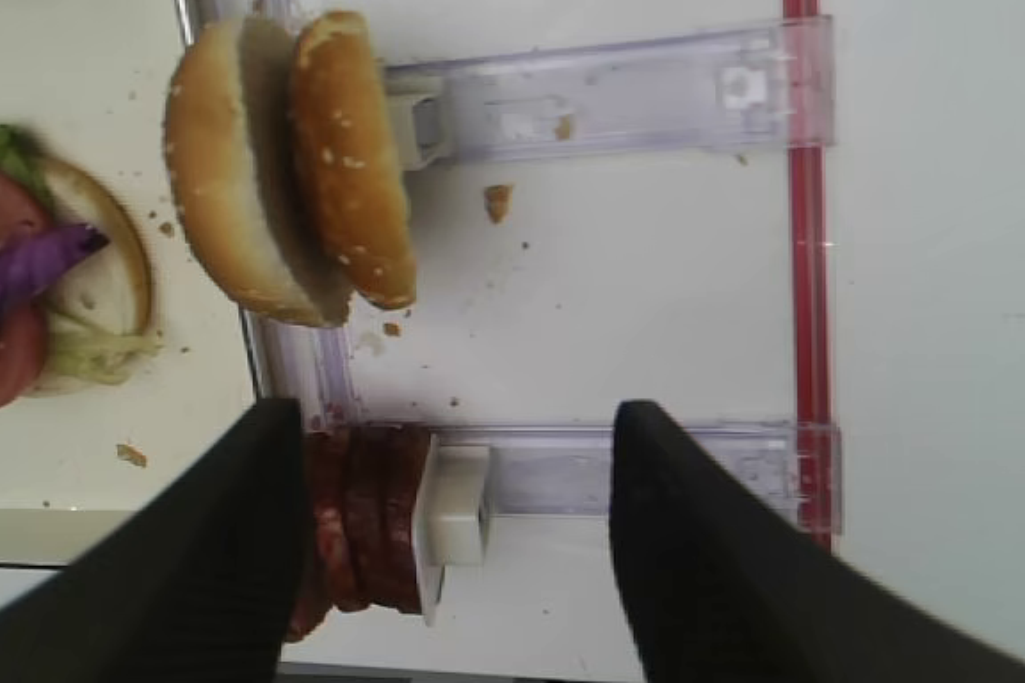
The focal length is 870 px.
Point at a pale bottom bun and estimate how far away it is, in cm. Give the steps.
Position in the image: (228, 150)
Edges: (212, 26), (279, 319)
Size in pixels = √((279 − 212)² + (319 − 26)²) = 301 px
Physical size ≈ 7.7 cm
Distance from the camera = focal length × physical size ÷ size in pixels = 870 × 7.7 ÷ 301 = 22.3 cm
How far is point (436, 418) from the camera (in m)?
0.316
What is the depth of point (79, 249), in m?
0.289
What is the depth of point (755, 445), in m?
0.295
